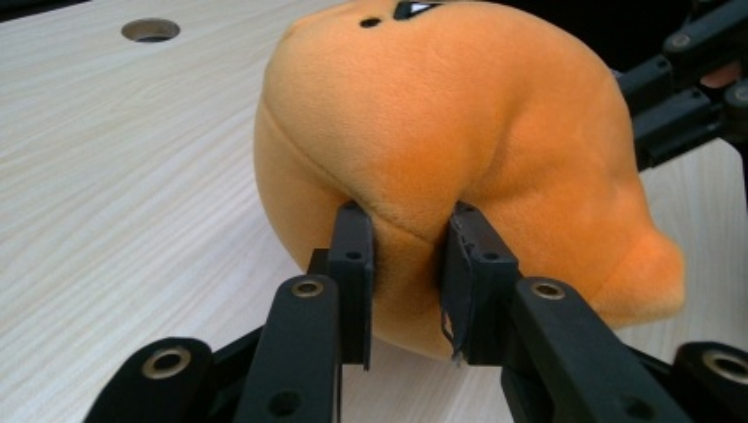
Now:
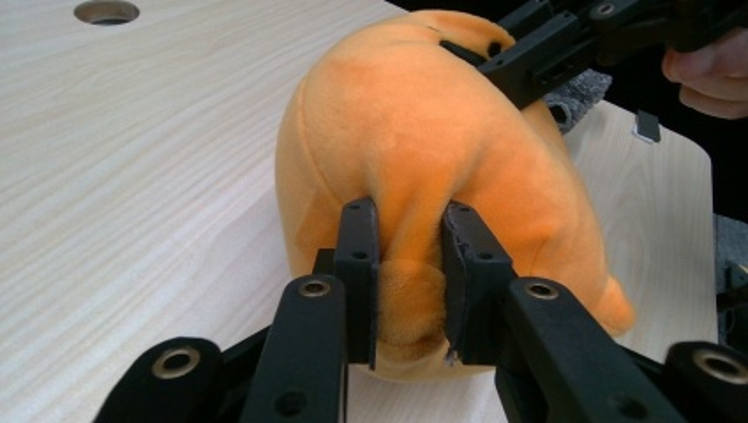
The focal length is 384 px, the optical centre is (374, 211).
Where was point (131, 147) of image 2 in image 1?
[182, 155]
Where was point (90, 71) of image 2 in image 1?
[140, 85]
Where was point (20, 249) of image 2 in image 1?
[92, 250]
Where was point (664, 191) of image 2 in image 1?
[695, 189]
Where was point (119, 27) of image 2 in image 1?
[162, 44]
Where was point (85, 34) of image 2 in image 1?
[132, 51]
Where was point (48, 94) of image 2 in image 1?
[104, 107]
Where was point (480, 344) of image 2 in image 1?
on the gripper
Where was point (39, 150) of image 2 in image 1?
[101, 159]
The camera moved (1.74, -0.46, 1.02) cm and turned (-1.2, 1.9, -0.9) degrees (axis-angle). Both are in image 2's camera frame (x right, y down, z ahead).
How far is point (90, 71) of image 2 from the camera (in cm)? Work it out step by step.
Same point in image 1: (140, 85)
Lens distortion: small
Corrected for the turn = (140, 85) rotated by (1.2, -1.9, 0.9) degrees = (123, 69)
Parallax in x = 123 - 90 = 33 px
Pixels from centre = 123 - 374 = -251 px
Depth = (focal length * move right - pixels from centre * move ahead) / parallax = (384 * 1.74 - (-251) * 1.02) / 33 = (668.16 - (-256.02)) / 33 = 924.18 / 33 = 28.0 cm
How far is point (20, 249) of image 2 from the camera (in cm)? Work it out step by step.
Same point in image 1: (92, 250)
Lens distortion: small
Corrected for the turn = (92, 250) rotated by (1.2, -1.9, 0.9) degrees = (72, 238)
Parallax in x = 72 - 20 = 52 px
Pixels from centre = 72 - 374 = -302 px
Depth = (focal length * move right - pixels from centre * move ahead) / parallax = (384 * 1.74 - (-302) * 1.02) / 52 = (668.16 - (-308.04)) / 52 = 976.2 / 52 = 18.8 cm
